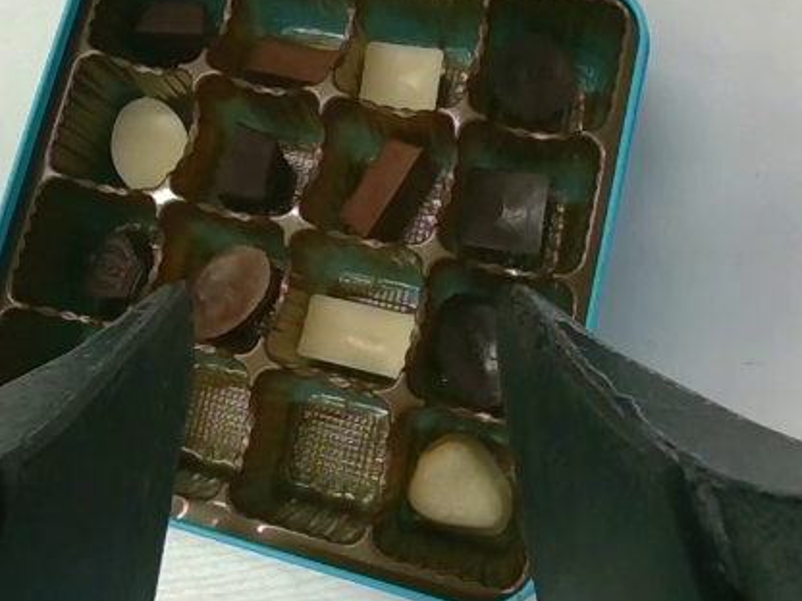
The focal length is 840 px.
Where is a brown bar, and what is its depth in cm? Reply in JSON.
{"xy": [392, 189], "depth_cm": 26.9}
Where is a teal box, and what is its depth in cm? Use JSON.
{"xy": [311, 430], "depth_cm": 27.1}
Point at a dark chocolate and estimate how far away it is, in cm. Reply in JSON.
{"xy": [506, 195], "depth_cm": 25.8}
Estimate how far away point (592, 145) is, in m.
0.243
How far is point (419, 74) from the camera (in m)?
0.281
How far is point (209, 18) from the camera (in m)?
0.290
